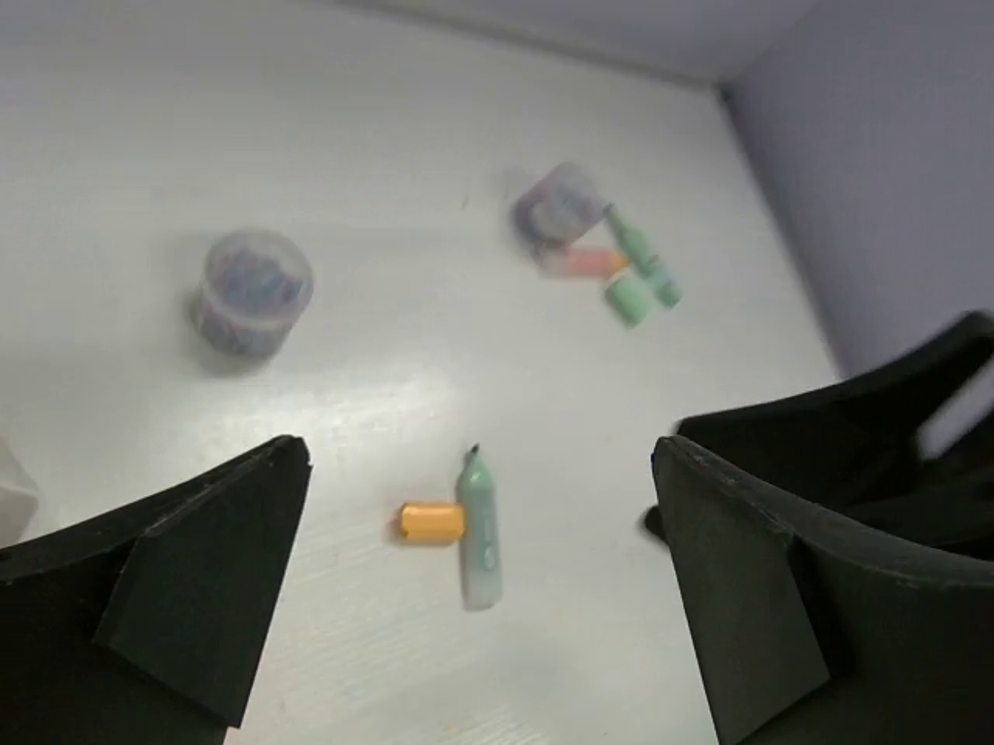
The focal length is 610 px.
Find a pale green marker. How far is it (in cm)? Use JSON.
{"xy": [474, 485], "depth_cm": 40.6}
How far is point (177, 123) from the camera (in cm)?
39.5
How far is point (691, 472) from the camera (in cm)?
12.0
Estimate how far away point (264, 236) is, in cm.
35.2
